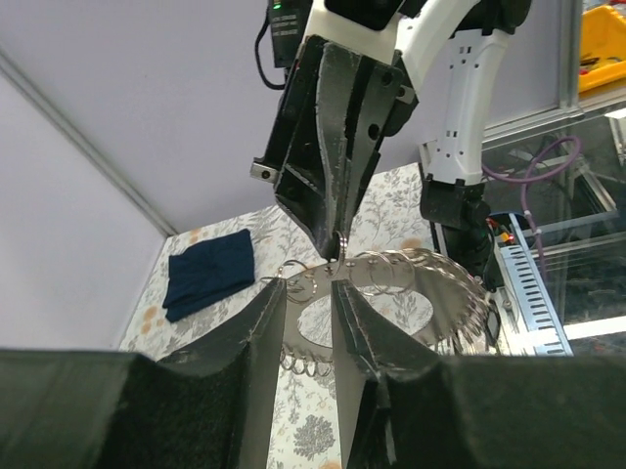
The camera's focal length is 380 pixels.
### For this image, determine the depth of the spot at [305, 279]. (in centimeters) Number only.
18.6

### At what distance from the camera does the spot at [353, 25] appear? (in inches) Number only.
8.8

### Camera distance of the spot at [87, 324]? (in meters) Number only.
0.814

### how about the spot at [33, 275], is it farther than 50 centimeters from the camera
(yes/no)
yes

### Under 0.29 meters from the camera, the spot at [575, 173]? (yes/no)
no

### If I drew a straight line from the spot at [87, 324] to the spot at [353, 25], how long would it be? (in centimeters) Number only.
84.2

